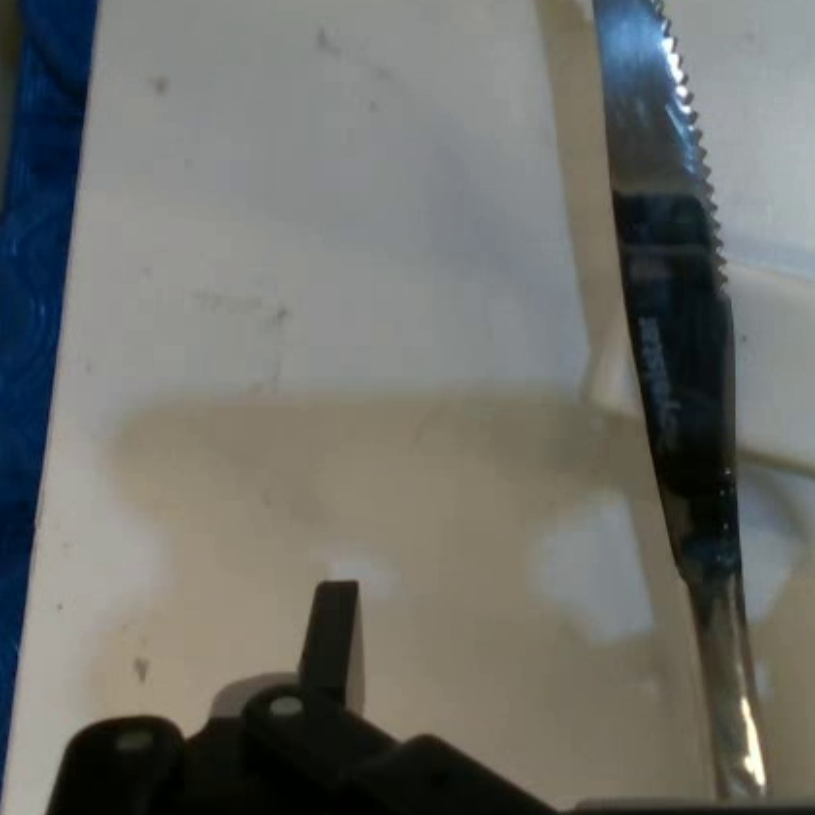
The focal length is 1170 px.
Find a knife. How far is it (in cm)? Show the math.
Location: (680, 319)
Opposite edges: (637, 374), (731, 360)
Size in pixels = sqrt((731 - 637)**2 + (374 - 360)**2) = 95 px
Physical size ~ 1.6 cm
Distance = focal length * physical size / size in pixels = 1170 * 1.6 / 95 = 19.7 cm
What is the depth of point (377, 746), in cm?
11.7
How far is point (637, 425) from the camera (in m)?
0.220
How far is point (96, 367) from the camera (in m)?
0.236
